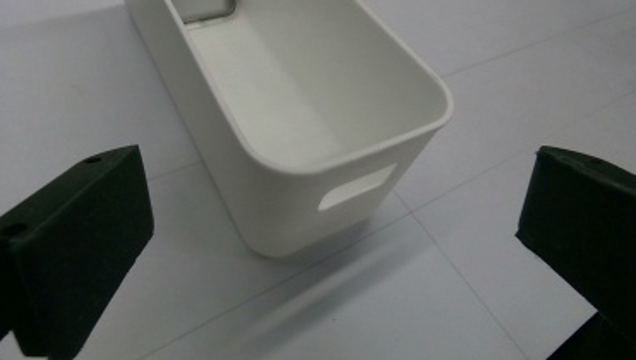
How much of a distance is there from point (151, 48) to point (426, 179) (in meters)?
0.211

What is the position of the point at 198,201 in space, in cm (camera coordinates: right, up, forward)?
(-7.2, -1.3, 22.0)

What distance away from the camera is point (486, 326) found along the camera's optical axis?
0.208m

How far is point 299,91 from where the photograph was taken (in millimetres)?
280

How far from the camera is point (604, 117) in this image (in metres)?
0.337

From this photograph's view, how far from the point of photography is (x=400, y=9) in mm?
378

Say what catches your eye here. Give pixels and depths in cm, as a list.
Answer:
- bin (292, 114): 27.1 cm

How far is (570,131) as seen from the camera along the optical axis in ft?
1.046

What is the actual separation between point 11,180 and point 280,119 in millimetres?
165

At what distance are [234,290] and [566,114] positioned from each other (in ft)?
1.046

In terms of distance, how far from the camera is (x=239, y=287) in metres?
0.195

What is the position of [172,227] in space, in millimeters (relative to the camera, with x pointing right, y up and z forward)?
(-82, -27, 208)

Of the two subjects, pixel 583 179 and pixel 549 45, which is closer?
pixel 583 179

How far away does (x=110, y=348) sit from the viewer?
0.169m

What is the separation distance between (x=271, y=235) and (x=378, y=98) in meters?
0.095

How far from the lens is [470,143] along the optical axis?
0.288m

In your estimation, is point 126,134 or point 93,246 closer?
point 93,246

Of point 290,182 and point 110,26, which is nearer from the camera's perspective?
point 290,182
